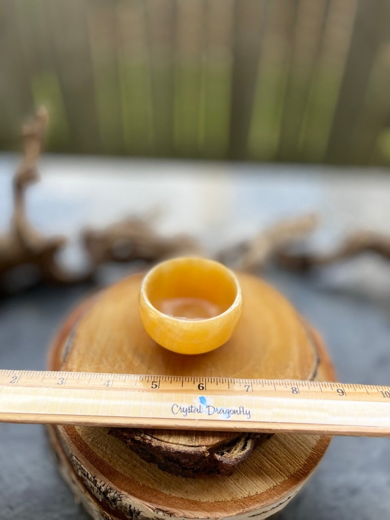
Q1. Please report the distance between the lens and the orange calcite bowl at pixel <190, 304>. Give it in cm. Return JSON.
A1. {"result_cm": 43}

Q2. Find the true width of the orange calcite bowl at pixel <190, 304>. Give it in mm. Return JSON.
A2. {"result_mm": 62}

